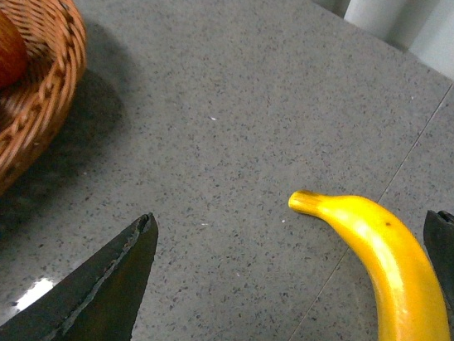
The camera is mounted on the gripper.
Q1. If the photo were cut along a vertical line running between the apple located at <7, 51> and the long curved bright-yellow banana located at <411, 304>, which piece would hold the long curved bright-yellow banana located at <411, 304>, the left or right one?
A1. right

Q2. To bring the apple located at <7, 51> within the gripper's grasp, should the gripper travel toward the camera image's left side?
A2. yes

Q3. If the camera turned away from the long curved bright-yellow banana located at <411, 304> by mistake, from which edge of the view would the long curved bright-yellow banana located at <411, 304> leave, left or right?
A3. right

